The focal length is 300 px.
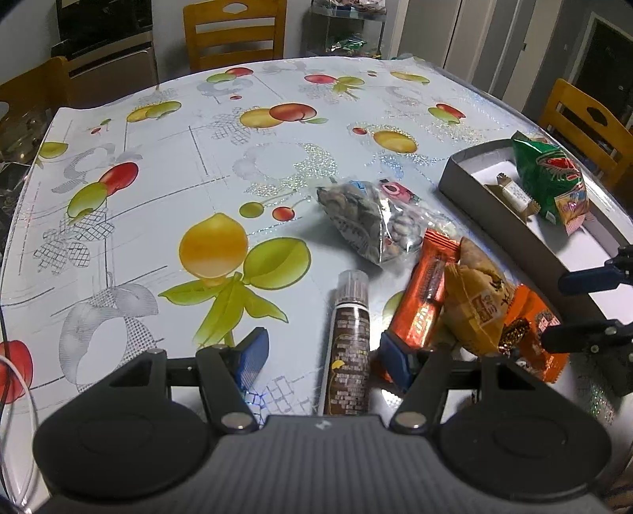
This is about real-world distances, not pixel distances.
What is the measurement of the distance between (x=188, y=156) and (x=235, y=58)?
3.452 feet

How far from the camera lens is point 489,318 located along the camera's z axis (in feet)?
0.498

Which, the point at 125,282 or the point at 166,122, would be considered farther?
the point at 166,122

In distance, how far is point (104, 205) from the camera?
22.6 centimetres

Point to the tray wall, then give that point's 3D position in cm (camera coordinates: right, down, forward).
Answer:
(470, 189), at (13.9, -7.0, 24.3)

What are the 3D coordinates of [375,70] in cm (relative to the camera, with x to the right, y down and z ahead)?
(11.8, -42.0, 52.7)

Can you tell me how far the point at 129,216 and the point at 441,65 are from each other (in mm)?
2701

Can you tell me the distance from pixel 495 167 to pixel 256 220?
1.030 feet

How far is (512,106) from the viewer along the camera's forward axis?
8.279ft

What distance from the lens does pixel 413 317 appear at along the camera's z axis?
174mm

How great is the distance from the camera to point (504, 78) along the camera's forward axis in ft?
7.419

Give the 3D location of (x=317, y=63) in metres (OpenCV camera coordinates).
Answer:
(-0.008, -0.423, 0.513)

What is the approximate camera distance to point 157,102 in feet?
1.199

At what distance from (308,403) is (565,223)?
0.292 meters

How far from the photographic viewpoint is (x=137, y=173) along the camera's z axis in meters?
0.255

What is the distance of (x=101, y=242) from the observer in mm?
200

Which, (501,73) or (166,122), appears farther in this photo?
(501,73)

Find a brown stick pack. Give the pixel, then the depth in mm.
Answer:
[348, 339], 149 mm

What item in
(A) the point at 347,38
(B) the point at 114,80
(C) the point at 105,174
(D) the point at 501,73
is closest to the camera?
(C) the point at 105,174
